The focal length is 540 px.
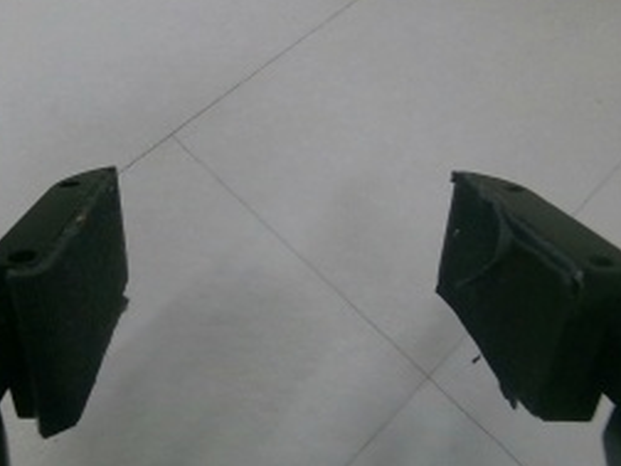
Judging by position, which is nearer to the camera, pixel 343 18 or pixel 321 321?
pixel 321 321

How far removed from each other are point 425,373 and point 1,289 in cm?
9.5

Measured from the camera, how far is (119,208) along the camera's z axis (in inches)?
4.05

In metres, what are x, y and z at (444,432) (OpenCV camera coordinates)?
(0.030, 0.045, 0.123)

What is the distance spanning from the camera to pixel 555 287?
81 mm

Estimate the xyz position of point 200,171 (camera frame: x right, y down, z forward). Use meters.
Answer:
(-0.031, -0.017, 0.146)

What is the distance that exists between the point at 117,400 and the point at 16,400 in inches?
1.64

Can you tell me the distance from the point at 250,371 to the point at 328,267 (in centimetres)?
3.3

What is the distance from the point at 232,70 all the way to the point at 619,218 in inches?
4.61

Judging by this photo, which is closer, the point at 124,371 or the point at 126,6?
the point at 124,371

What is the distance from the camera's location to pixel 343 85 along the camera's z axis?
0.545ft

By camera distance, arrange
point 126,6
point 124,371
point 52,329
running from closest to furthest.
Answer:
point 52,329 < point 124,371 < point 126,6

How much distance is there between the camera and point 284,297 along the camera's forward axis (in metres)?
0.133

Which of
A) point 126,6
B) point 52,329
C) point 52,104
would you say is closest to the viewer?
point 52,329

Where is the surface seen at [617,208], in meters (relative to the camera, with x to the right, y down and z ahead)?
(0.083, -0.007, 0.157)

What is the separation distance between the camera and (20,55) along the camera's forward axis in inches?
6.18

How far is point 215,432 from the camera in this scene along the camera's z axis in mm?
116

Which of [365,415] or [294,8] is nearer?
[365,415]

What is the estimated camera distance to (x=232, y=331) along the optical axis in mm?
127

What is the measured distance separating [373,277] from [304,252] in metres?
0.019

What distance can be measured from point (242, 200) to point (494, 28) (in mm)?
103

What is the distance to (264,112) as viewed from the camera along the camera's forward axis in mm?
158

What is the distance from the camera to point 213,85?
0.526 ft
